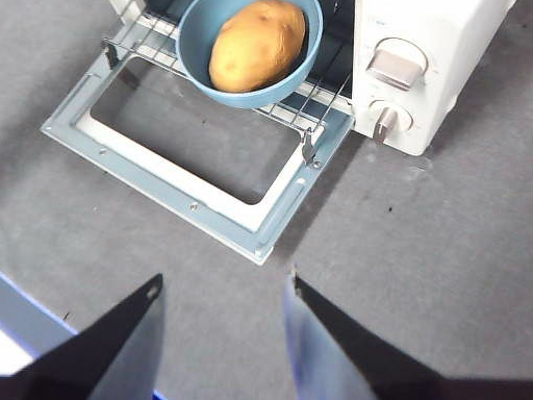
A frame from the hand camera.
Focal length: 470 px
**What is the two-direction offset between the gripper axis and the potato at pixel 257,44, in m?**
Right 0.026 metres, up 0.049 metres

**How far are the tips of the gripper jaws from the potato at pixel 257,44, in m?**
~0.283 metres

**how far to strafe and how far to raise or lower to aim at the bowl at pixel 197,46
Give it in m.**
Left 0.025 metres, up 0.045 metres

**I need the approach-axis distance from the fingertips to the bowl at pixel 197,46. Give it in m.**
~0.320 metres

